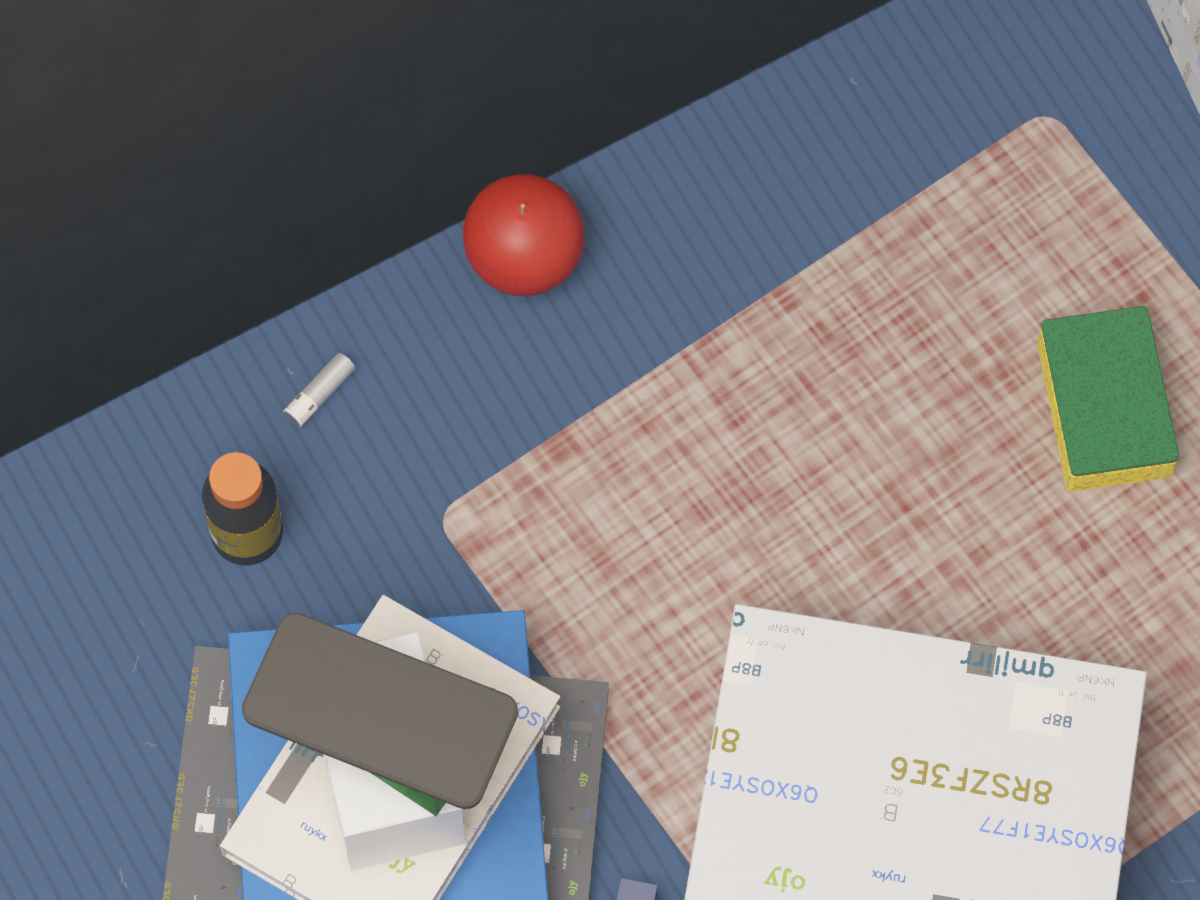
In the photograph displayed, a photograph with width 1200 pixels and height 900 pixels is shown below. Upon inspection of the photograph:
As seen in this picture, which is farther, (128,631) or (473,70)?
(473,70)

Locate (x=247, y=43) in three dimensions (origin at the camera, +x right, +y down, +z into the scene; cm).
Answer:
(-22.1, -25.5, 276.9)

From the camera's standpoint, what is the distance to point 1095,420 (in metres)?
2.64

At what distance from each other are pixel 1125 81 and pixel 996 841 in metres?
0.53

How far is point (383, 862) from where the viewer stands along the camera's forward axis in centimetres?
250.9

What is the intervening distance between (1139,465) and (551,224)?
0.38 metres

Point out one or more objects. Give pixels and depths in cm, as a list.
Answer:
- sponge [1107,398]: 264.5 cm
- bottle [242,510]: 257.0 cm

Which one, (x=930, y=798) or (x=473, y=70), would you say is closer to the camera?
(x=930, y=798)

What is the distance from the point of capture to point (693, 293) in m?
2.71

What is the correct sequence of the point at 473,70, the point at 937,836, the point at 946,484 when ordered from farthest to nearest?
1. the point at 473,70
2. the point at 946,484
3. the point at 937,836

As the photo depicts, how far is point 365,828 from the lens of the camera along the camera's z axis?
2.44 m

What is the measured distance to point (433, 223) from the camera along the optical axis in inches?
125.10

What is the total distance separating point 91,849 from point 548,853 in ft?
0.88

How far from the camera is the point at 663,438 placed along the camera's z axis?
2.67 metres

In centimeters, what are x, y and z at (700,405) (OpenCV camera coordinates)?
(6.1, -2.7, 267.8)

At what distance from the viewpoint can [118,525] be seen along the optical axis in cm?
265.0

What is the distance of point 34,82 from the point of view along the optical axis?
8.740ft

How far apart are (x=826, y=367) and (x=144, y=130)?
1.531 ft
